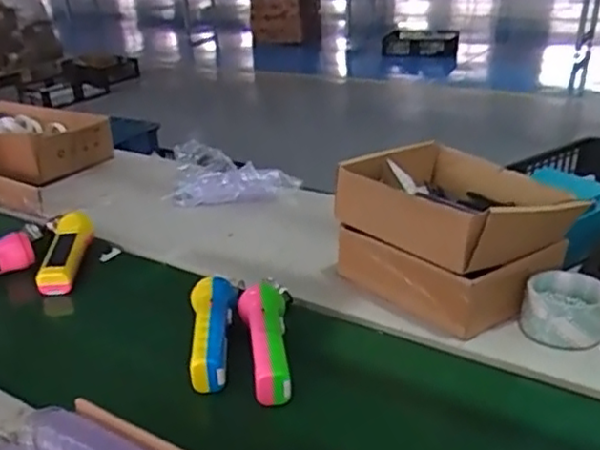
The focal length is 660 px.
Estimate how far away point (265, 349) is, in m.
0.661
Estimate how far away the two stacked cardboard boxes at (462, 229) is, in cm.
77.4
